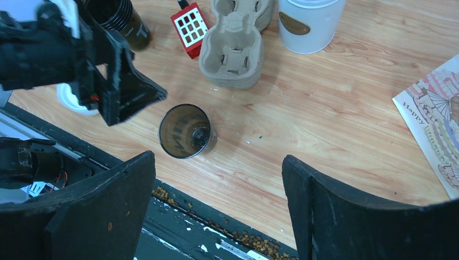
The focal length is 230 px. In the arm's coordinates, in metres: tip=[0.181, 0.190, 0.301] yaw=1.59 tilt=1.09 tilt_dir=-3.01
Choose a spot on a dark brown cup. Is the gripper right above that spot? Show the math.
Dark brown cup: pixel (185, 131)
Going straight down, the gripper lands at: (259, 169)
Error right in the picture ≈ -0.138 m
Error up in the picture ≈ 0.072 m
Picture right, in the arm's axes = (cos(yaw), sin(yaw)) = (cos(1.59), sin(1.59)) = (-0.019, 1.000)
Picture up, in the arm's axes = (-sin(yaw), cos(yaw)) = (-1.000, -0.019)
Move = error right × picture right + error up × picture up = -0.138 × (-0.019, 1.000) + 0.072 × (-1.000, -0.019) = (-0.069, -0.139) m
Target = tip + move = (0.181, 0.190) + (-0.069, -0.139) = (0.112, 0.051) m
Distance to move = √((-0.069)² + (-0.139)²) = 0.155 m
Lined up (within 0.02 m)? 0.155 ≥ 0.02, so no
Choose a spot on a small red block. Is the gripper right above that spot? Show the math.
Small red block: pixel (189, 21)
Going straight down, the gripper lands at: (259, 169)
Error right in the picture ≈ -0.130 m
Error up in the picture ≈ 0.297 m
Picture right, in the arm's axes = (cos(yaw), sin(yaw)) = (cos(1.59), sin(1.59)) = (-0.019, 1.000)
Picture up, in the arm's axes = (-sin(yaw), cos(yaw)) = (-1.000, -0.019)
Move = error right × picture right + error up × picture up = -0.130 × (-0.019, 1.000) + 0.297 × (-1.000, -0.019) = (-0.295, -0.136) m
Target = tip + move = (0.181, 0.190) + (-0.295, -0.136) = (-0.114, 0.054) m
Distance to move = √((-0.295)² + (-0.136)²) = 0.325 m
Lined up (within 0.02 m)? 0.325 ≥ 0.02, so no
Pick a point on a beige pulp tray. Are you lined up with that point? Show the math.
Beige pulp tray: pixel (233, 49)
Going straight down, the gripper lands at: (259, 169)
Error right in the picture ≈ -0.039 m
Error up in the picture ≈ 0.220 m
Picture right, in the arm's axes = (cos(yaw), sin(yaw)) = (cos(1.59), sin(1.59)) = (-0.019, 1.000)
Picture up, in the arm's axes = (-sin(yaw), cos(yaw)) = (-1.000, -0.019)
Move = error right × picture right + error up × picture up = -0.039 × (-0.019, 1.000) + 0.220 × (-1.000, -0.019) = (-0.219, -0.043) m
Target = tip + move = (0.181, 0.190) + (-0.219, -0.043) = (-0.038, 0.147) m
Distance to move = √((-0.219)² + (-0.043)²) = 0.223 m
Lined up (within 0.02 m)? 0.223 ≥ 0.02, so no
